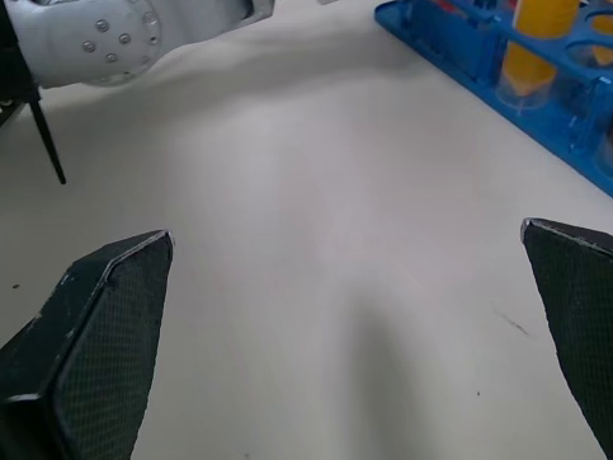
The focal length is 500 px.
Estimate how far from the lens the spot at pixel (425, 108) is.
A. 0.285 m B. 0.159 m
A.
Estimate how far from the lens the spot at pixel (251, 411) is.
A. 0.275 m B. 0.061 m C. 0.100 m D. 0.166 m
D.
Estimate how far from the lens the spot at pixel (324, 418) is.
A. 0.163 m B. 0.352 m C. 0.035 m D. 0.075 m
A.
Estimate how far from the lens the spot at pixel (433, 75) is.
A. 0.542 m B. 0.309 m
B.
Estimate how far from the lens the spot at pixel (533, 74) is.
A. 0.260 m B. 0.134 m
A.
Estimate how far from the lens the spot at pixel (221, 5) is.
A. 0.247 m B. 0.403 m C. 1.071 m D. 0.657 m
A.
